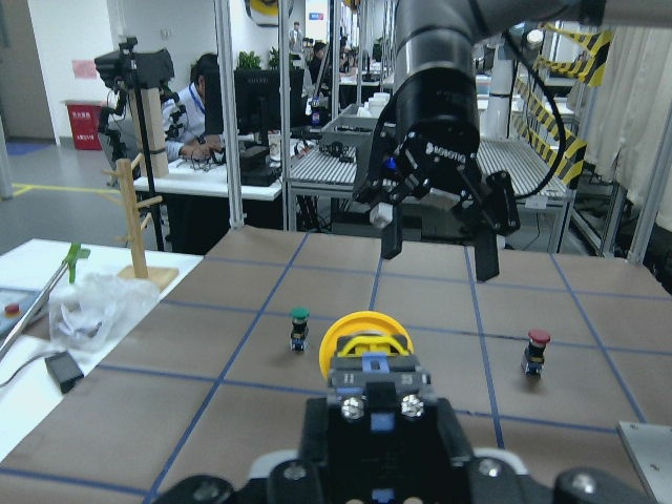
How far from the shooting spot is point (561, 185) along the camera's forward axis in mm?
2040

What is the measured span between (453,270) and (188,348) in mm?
716

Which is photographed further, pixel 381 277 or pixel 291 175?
pixel 291 175

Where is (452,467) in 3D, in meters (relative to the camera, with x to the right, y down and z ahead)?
(0.028, 0.053, 0.120)

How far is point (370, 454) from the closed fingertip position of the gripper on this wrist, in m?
0.029

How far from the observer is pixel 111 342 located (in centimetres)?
104.1

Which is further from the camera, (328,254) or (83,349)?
(328,254)

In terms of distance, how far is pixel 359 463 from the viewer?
0.132 metres

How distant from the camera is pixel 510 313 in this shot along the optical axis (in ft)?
3.645

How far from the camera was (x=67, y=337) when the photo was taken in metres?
1.041

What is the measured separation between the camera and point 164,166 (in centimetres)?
230.6

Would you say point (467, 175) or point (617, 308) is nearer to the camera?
point (467, 175)

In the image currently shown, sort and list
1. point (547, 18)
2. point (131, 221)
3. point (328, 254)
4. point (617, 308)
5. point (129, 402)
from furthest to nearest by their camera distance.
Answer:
point (328, 254) > point (131, 221) > point (617, 308) > point (129, 402) > point (547, 18)

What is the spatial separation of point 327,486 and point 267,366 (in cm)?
81.0

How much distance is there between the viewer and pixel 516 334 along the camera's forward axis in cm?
103.3

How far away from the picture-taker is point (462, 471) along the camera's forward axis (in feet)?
0.378

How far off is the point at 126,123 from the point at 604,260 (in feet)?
6.123

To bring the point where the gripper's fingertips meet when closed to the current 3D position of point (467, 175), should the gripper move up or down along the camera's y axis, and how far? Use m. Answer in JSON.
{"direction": "up", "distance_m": 0.122}

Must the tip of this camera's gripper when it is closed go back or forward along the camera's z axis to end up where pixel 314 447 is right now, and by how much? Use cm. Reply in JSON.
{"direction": "back", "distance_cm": 3.4}

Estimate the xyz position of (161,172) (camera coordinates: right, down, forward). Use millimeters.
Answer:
(-837, -383, 2294)

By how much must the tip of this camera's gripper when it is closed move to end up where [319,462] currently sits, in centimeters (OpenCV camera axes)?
(-1.7, -0.6, -4.0)

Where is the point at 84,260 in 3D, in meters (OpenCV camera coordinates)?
(-0.733, 0.020, 1.402)

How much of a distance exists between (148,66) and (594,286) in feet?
6.241

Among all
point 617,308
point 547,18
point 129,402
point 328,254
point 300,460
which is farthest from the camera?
point 328,254

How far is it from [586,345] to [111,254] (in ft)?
4.196

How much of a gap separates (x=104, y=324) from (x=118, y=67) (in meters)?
1.245

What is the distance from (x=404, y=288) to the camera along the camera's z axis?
1212 mm
